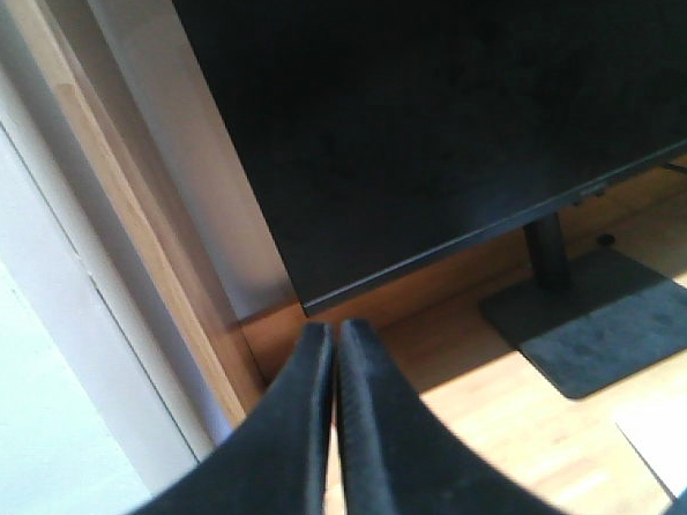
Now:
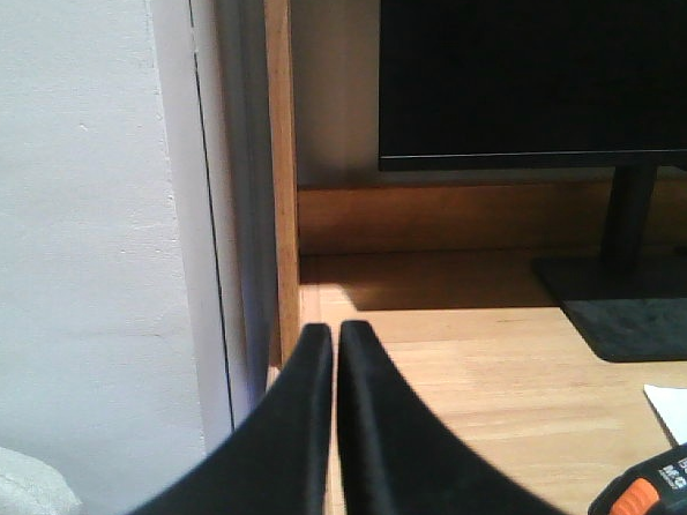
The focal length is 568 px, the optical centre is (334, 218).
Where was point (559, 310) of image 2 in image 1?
[519, 355]
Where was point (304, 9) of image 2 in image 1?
[183, 164]
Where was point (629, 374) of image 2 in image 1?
[599, 409]
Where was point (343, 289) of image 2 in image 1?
hidden
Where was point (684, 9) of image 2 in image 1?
[519, 78]
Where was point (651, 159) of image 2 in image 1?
[543, 207]
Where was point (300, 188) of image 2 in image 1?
[243, 323]
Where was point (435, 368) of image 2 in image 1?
hidden
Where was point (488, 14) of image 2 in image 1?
[352, 145]
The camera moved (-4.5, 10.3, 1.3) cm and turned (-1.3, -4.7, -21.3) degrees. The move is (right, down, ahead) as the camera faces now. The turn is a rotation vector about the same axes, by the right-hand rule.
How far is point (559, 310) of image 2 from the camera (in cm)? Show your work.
Same point in image 1: (519, 355)
Lens distortion: small
With the camera's turn undone = (519, 355) rotated by (1.3, 4.7, 21.3) degrees = (507, 413)
Disparity in y = 413 - 310 = 103 px
Pixels from centre = 413 - 218 = 195 px
Depth = (focal length * move down - pixels from centre * move ahead) / disparity = (568 * 10.3 - 195 * 1.3) / 103 = (5850.4 - 253.5) / 103 = 5596.9 / 103 = 54.3 cm
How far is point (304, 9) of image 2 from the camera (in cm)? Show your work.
Same point in image 1: (183, 164)
Lens distortion: small
With the camera's turn undone = (183, 164) rotated by (1.3, 4.7, 21.3) degrees = (262, 110)
Disparity in y = 110 - 9 = 101 px
Pixels from centre = 110 - 218 = -108 px
Depth = (focal length * move down - pixels from centre * move ahead) / disparity = (568 * 10.3 - (-108) * 1.3) / 101 = (5850.4 - (-140.4)) / 101 = 5990.8 / 101 = 59.3 cm
